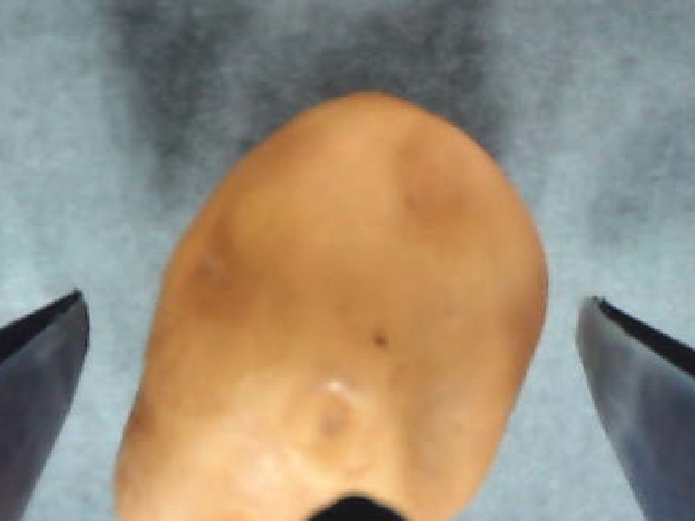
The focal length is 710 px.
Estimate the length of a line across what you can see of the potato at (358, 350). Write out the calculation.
True size ≈ 6.4 cm
Edge pixels: (158, 298), (519, 392)
Size in pixels = √((519 − 158)² + (392 − 298)²) = 373 px
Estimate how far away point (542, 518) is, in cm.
17.4
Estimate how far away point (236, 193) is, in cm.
12.1
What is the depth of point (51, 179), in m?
0.16
